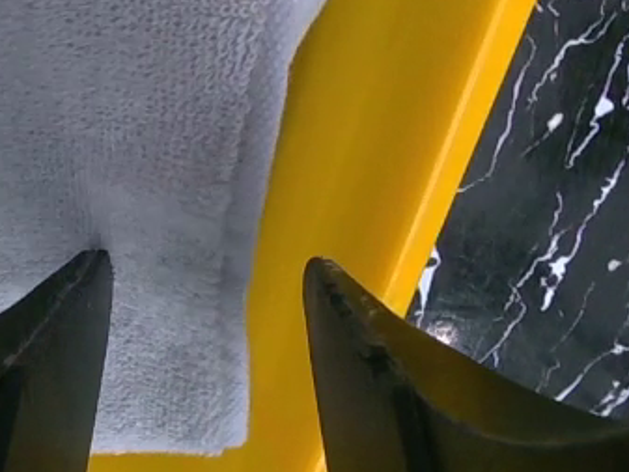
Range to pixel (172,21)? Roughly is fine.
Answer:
roughly 5 inches
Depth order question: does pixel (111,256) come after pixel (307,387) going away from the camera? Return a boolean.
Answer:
false
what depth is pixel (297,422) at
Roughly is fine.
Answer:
roughly 8 inches
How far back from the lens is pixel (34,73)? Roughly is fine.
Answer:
roughly 5 inches
